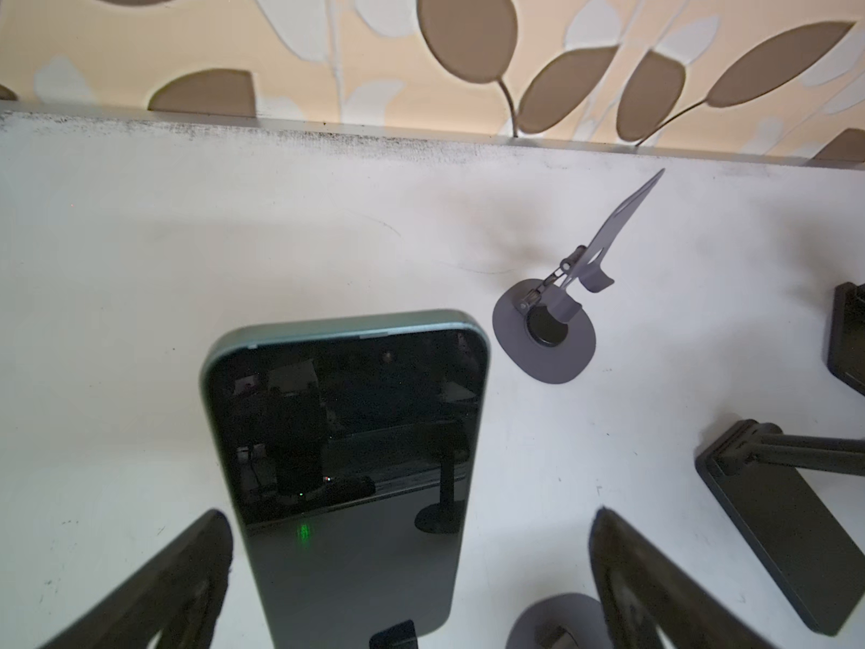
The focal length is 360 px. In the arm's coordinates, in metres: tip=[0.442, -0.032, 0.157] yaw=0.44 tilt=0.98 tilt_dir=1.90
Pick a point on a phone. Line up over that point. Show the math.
Phone: at (344, 449)
Going straight down, the gripper lands at: (396, 534)
Gap right in the picture ≈ -0.018 m
Gap up in the picture ≈ 0.018 m
Picture right, in the arm's axes = (cos(yaw), sin(yaw)) = (cos(0.44), sin(0.44)) = (0.905, 0.426)
Picture up, in the arm's axes = (-sin(yaw), cos(yaw)) = (-0.426, 0.905)
Move = gap right × picture right + gap up × picture up = -0.018 × (0.905, 0.426) + 0.018 × (-0.426, 0.905) = (-0.024, 0.009) m
New position = tip + move = (0.442, -0.032) + (-0.024, 0.009) = (0.418, -0.023) m
Distance to move = √((-0.024)² + 0.009²) = 0.026 m
Lined up to begin with (within 0.02 m)? 0.026 ≥ 0.02, so no
